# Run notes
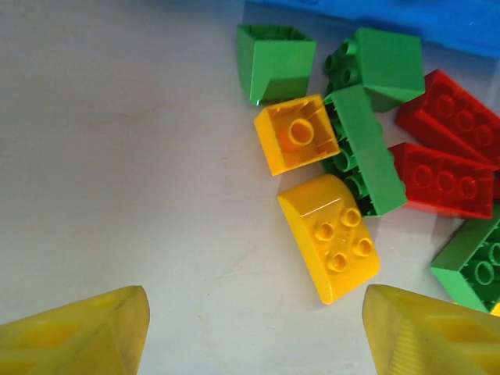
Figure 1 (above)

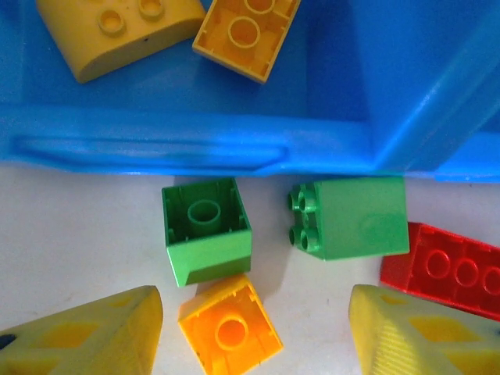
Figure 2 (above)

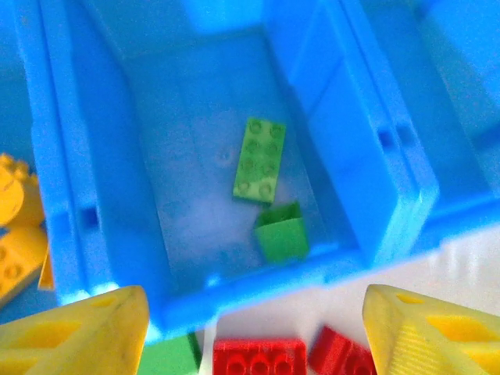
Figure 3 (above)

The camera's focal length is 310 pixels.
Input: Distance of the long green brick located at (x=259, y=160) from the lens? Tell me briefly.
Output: Depth: 23.5 cm.
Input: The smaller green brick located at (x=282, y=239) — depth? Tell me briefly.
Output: Estimated at 21.1 cm.
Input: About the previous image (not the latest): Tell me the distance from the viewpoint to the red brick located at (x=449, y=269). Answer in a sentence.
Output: That's 14.2 cm.
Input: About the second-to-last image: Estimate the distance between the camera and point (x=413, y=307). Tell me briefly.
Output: About 7.4 cm.
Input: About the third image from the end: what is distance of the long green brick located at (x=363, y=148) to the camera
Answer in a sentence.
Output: It's roughly 14.7 cm from the lens.
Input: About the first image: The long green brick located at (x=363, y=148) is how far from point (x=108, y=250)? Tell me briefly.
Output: Close to 12.9 cm.
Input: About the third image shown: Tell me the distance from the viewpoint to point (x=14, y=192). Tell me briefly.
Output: Roughly 20.5 cm.
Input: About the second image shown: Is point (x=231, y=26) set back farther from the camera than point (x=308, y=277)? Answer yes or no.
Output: No.
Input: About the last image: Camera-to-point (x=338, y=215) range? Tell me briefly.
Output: Estimated at 21.4 cm.
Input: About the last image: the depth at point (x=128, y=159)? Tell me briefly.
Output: About 20.0 cm.
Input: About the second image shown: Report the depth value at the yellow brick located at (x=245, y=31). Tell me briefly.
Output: Maybe 12.6 cm.
